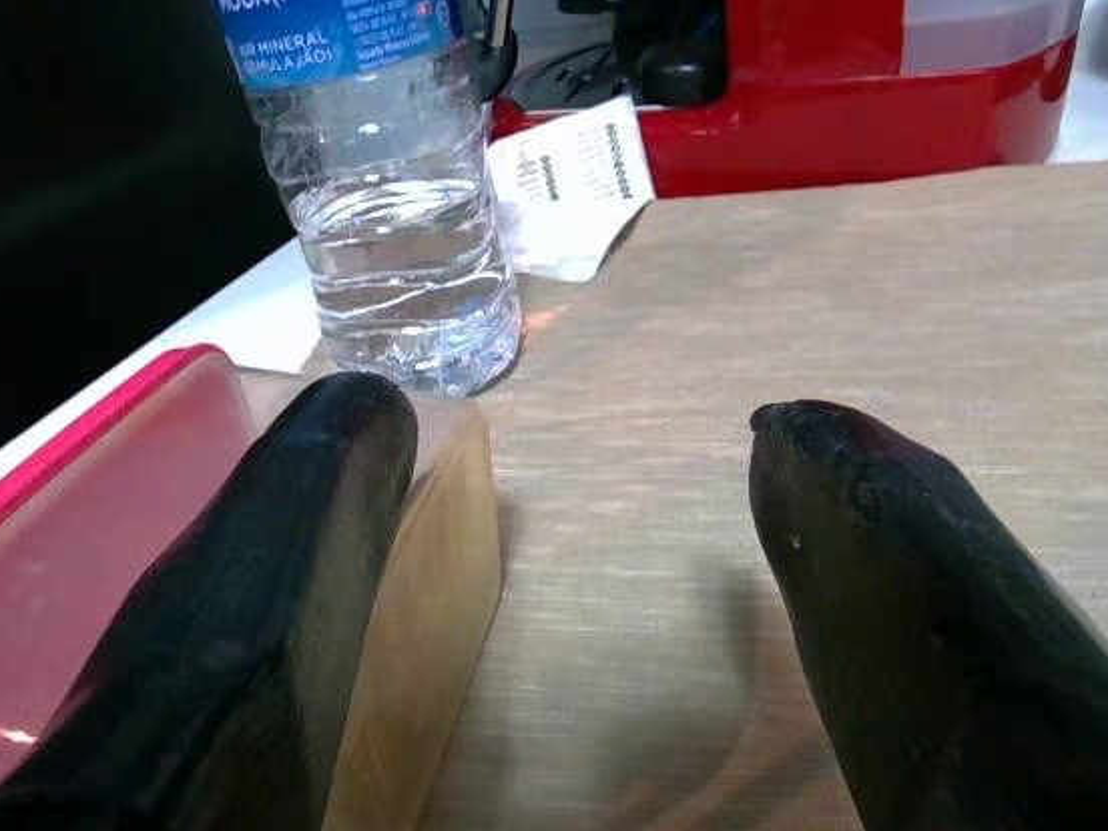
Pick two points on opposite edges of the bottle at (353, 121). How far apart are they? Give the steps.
Actual size ≈ 5.9 cm
Edges: (264, 148), (472, 87)
Size in the image = √((472 − 264)² + (148 − 87)²) = 217 px
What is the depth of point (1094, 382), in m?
0.209
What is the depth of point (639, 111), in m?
0.366
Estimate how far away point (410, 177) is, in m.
0.216
